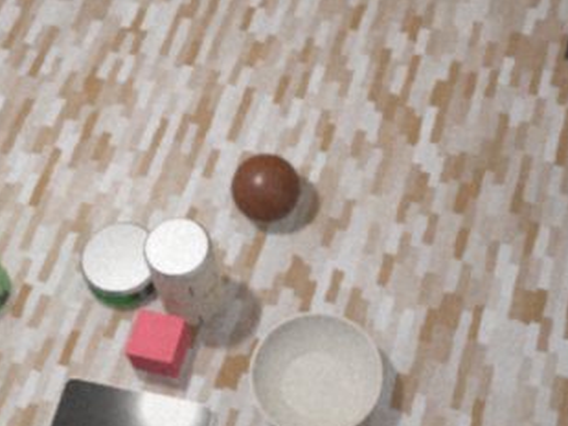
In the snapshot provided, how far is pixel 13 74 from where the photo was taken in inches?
50.70

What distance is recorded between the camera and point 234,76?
4.158 ft

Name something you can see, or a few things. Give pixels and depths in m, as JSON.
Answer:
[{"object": "block", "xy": [159, 344], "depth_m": 1.064}, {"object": "bowl", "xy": [315, 375], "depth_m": 1.084}]

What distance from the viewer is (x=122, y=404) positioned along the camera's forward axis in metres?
1.078

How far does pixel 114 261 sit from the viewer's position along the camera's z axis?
112.4 cm

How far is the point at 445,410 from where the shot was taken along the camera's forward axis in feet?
3.488

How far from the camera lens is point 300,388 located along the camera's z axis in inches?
42.48

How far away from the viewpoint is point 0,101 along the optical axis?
127.0cm
